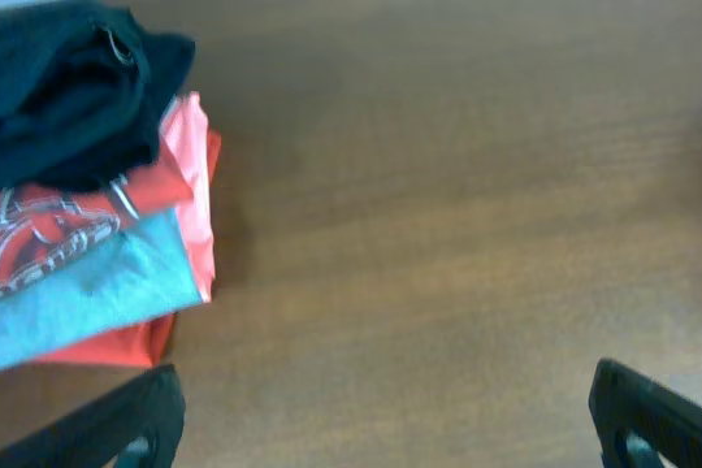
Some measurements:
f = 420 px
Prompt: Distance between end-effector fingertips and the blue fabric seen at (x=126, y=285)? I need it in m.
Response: 0.26 m

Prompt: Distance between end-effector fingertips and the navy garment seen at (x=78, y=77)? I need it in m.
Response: 0.28 m

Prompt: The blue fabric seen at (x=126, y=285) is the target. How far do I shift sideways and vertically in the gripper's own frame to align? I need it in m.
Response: left 0.18 m / down 0.08 m

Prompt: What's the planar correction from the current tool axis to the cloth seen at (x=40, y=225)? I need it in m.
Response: left 0.20 m / down 0.03 m

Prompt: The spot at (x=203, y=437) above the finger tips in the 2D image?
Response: no

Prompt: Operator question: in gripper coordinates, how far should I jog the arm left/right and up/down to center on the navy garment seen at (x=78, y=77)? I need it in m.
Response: left 0.19 m / up 0.05 m

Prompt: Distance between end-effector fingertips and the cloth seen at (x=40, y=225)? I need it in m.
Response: 0.25 m

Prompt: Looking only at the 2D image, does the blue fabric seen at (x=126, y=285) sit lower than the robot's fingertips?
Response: no

